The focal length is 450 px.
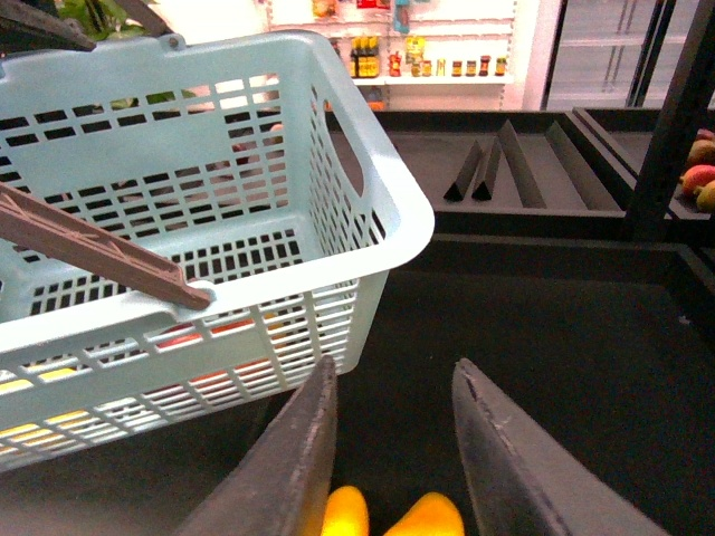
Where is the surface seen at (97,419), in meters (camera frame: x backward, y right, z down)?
(-0.287, -0.169, 0.095)

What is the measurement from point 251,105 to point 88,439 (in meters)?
0.30

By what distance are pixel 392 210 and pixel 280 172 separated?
0.849 feet

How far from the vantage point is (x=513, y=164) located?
119.5cm

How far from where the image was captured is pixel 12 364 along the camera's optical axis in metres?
0.18

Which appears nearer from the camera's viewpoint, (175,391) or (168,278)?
(168,278)

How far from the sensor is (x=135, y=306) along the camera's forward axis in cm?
18.0

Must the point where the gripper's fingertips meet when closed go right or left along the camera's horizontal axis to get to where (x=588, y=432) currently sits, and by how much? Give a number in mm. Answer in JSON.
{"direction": "right", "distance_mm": 273}

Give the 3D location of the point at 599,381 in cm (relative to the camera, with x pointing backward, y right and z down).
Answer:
(-60.1, 32.9, 14.7)

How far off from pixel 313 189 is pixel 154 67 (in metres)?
0.17

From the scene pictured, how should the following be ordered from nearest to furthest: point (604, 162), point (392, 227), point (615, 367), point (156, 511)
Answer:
point (392, 227) < point (156, 511) < point (615, 367) < point (604, 162)

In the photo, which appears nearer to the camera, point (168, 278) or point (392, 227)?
point (168, 278)

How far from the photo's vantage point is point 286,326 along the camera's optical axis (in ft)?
0.82

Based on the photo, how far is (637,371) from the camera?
0.61 m

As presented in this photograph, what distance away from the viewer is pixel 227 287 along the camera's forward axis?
0.20 m

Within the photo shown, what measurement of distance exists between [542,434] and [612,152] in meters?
1.22

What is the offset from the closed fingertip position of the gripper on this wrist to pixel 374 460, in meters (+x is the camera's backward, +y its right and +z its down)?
(-0.408, 0.012, 0.192)

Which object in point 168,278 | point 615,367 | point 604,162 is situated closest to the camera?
point 168,278

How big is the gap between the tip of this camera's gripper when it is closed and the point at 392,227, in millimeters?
147

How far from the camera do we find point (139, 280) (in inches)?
6.57

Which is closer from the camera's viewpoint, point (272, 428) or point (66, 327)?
point (272, 428)

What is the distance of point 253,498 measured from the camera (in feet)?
0.20

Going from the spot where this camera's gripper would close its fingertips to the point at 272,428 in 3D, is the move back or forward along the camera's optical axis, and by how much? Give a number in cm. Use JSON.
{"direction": "back", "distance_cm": 2.6}

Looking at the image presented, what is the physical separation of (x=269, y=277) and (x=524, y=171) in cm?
105.6

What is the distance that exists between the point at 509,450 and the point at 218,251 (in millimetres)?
443

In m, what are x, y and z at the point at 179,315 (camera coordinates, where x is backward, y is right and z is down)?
(-0.185, -0.075, 0.018)

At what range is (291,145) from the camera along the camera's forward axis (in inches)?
17.50
